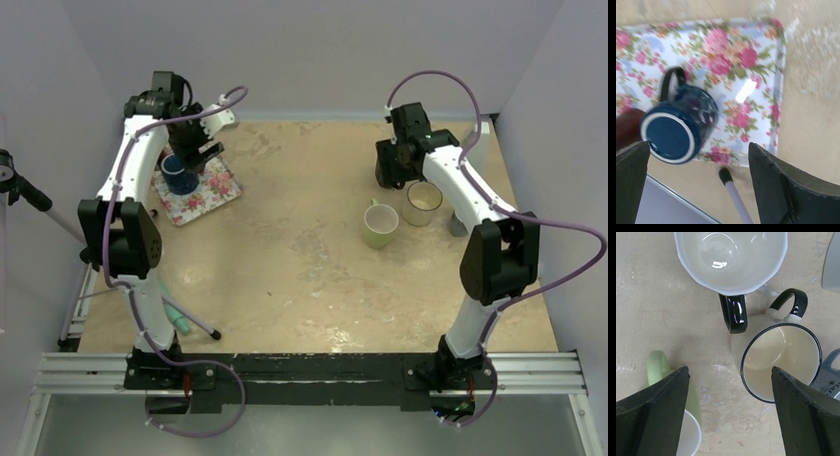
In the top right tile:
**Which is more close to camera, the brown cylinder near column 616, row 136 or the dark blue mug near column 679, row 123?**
dark blue mug

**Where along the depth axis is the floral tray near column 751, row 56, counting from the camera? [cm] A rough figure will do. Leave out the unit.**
26

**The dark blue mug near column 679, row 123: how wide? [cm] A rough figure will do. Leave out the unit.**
7

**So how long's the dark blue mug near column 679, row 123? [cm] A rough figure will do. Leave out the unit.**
11

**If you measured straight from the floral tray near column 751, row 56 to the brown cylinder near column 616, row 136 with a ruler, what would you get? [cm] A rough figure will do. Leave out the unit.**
22

